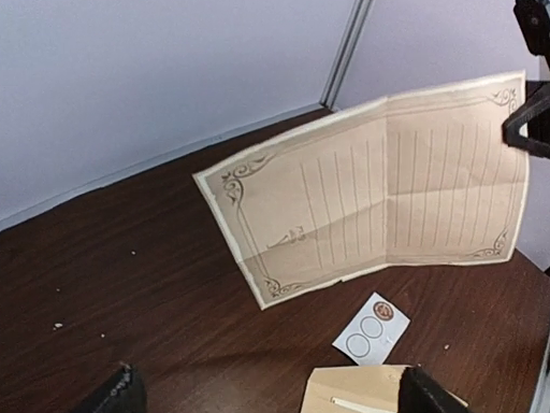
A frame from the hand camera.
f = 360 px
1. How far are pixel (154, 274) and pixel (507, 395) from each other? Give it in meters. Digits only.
0.529
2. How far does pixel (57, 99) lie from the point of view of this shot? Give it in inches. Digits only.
15.7
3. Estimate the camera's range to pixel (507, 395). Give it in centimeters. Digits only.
40.8
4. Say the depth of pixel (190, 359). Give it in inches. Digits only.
14.4
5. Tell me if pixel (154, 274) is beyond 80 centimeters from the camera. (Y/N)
N
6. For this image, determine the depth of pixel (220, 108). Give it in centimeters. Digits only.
65.7
